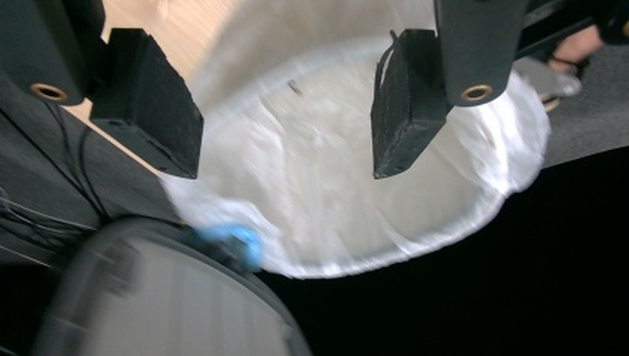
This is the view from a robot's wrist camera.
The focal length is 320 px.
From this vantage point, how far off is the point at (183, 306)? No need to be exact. 0.19 m
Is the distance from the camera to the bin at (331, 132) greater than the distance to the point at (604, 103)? no
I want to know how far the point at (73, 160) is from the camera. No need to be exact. 1.38 m
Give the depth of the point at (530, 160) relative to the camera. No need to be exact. 0.21 m
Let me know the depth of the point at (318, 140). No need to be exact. 0.37 m
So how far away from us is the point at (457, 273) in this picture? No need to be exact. 1.05 m
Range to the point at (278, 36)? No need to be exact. 0.18 m
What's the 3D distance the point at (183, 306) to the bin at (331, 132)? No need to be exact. 0.25 m
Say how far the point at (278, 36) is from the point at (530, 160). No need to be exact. 0.18 m
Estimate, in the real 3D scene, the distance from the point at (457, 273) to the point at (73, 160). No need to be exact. 1.60 m
